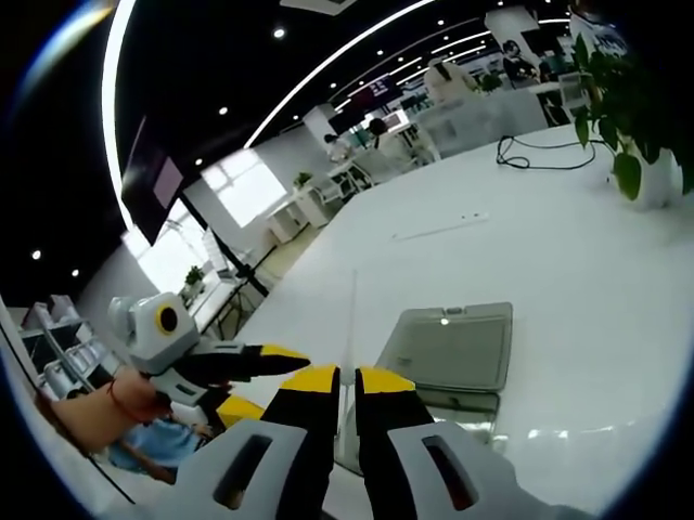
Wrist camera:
What's farther from the viewpoint: the point at (516,293) or the point at (497,107)?
the point at (497,107)
What's farther from the viewpoint: the point at (400,203) or the point at (270,194)?
the point at (270,194)
What's farther from the viewpoint: the point at (170,285) or the point at (389,349)?
the point at (170,285)
Need depth of the point at (510,272) from the camera.
0.293 m
How far apart are the point at (400,203) and the point at (270,194) in real space, point to point?
5.091 m
